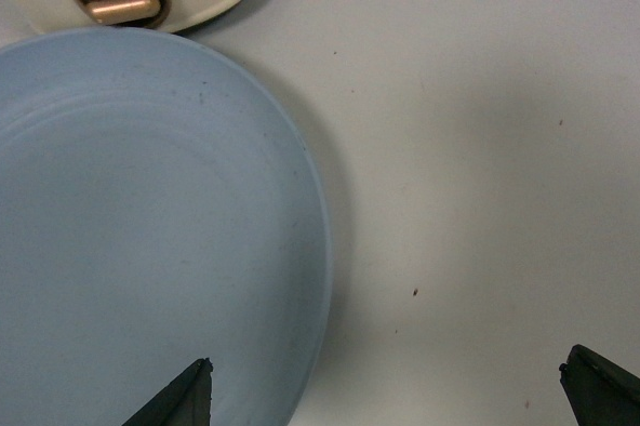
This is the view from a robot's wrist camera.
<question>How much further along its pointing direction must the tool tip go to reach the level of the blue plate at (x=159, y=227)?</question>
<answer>3.8 inches</answer>
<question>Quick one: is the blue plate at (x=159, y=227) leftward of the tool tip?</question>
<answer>yes</answer>
